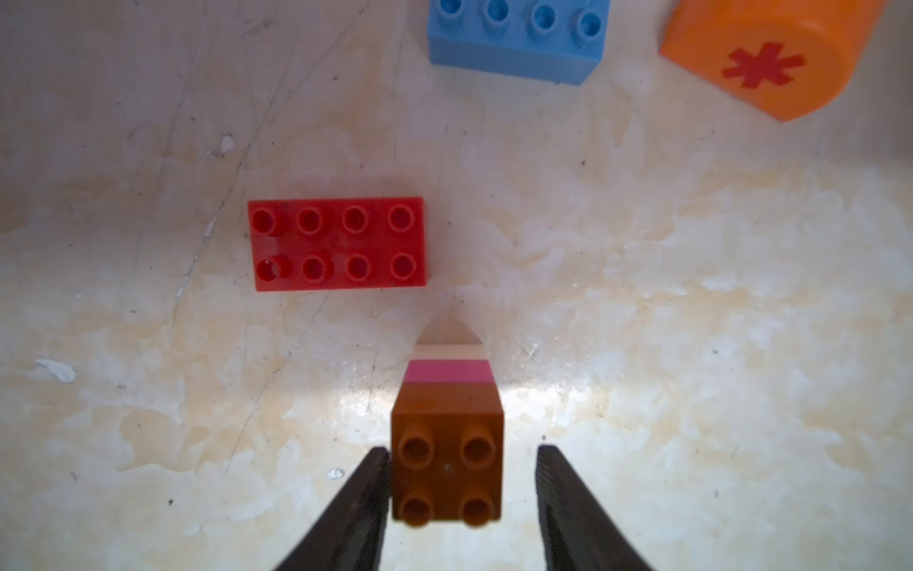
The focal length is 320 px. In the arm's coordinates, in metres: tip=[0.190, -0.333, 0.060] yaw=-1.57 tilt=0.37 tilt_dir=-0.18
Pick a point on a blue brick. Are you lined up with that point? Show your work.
Blue brick: pixel (528, 38)
Spot straight below the gripper: (461, 464)
Gap right in the picture ~ 0.026 m
Gap up in the picture ~ 0.129 m
Picture right, in the arm's axes = (cos(yaw), sin(yaw)) = (cos(-1.57), sin(-1.57)) = (0.001, -1.000)
Picture up, in the arm's axes = (-sin(yaw), cos(yaw)) = (1.000, 0.001)
Move = gap right * picture right + gap up * picture up = 0.026 * (0.001, -1.000) + 0.129 * (1.000, 0.001) = (0.129, -0.026) m
Goal = tip + move = (0.190, -0.333) + (0.129, -0.026) = (0.319, -0.359) m
Distance to move = sqrt(0.129**2 + (-0.026)**2) = 0.132 m
Lined up (within 0.02 m)? 0.132 >= 0.02, so no
